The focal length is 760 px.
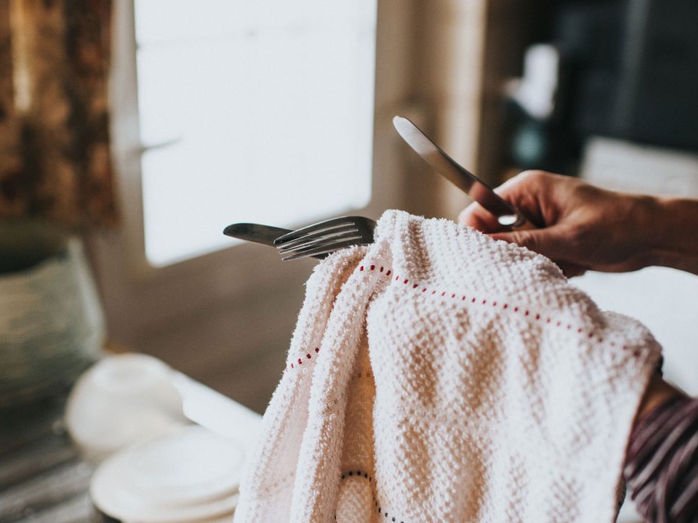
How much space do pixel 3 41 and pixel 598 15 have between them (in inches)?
53.6

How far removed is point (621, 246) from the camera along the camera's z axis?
2.28 feet

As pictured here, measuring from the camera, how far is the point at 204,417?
105cm

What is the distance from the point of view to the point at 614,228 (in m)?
0.68

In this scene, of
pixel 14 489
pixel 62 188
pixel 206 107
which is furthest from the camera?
pixel 206 107

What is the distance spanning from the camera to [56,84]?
3.98 feet

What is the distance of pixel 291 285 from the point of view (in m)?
1.94

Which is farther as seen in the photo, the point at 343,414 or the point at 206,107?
the point at 206,107

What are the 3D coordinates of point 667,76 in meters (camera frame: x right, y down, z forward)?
(0.74, -0.43, 1.78)

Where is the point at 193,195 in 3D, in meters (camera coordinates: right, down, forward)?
(-0.35, -0.15, 1.70)

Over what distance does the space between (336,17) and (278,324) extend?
30.7 inches

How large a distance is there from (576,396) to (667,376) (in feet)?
5.06

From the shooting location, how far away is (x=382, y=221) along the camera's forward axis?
53 cm

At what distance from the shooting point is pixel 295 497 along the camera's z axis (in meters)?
0.50

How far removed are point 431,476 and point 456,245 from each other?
0.15 m

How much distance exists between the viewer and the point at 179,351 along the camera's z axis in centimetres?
173

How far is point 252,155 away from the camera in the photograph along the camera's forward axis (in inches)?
70.3

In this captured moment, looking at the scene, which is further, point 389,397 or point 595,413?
point 389,397

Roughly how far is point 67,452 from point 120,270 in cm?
59

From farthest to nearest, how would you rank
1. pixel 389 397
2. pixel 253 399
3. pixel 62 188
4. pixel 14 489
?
pixel 253 399 → pixel 62 188 → pixel 14 489 → pixel 389 397

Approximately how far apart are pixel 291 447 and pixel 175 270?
1184 millimetres

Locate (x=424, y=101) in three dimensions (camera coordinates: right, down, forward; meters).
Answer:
(0.21, -0.45, 2.13)

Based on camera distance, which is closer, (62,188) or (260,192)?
(62,188)
